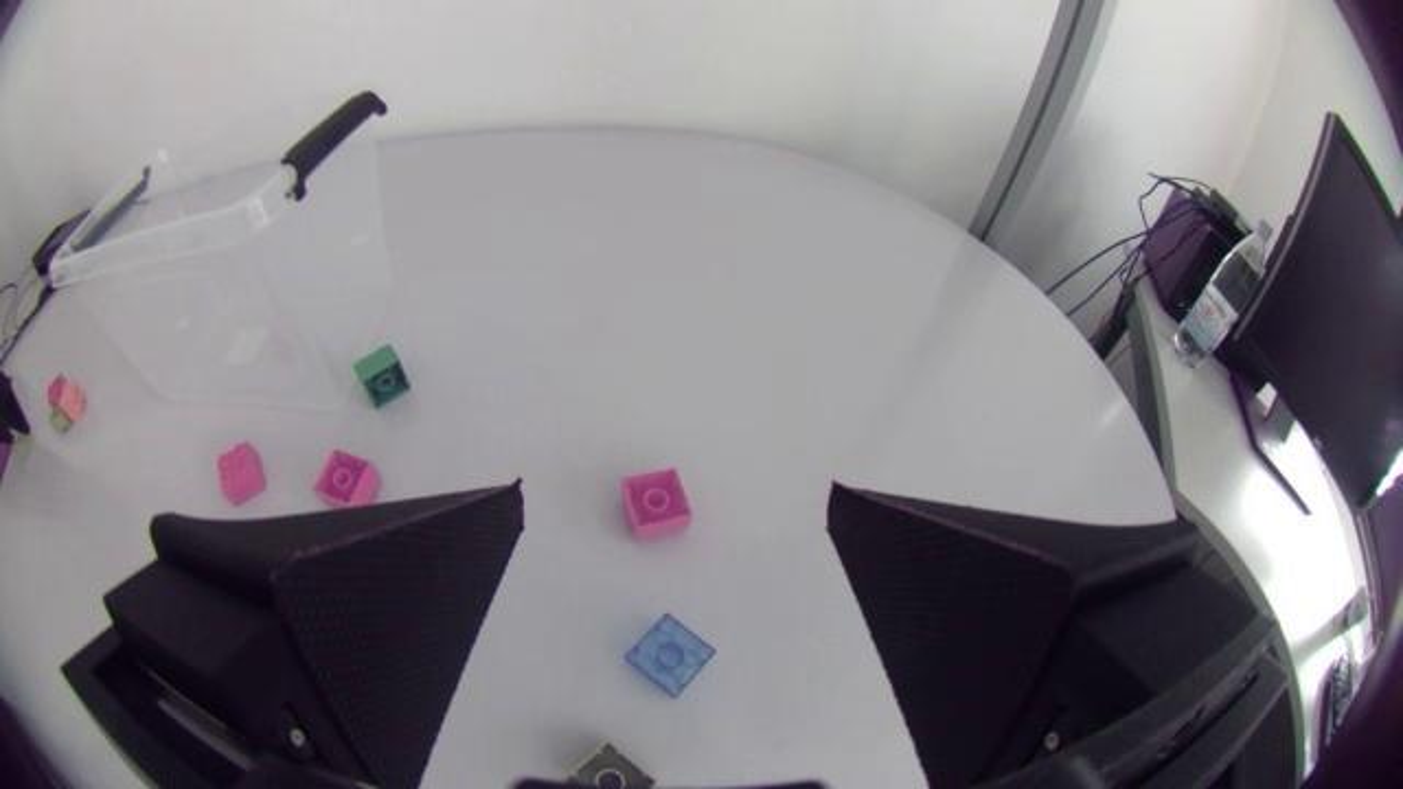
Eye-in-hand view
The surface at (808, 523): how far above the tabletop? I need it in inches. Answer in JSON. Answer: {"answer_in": 0.0}
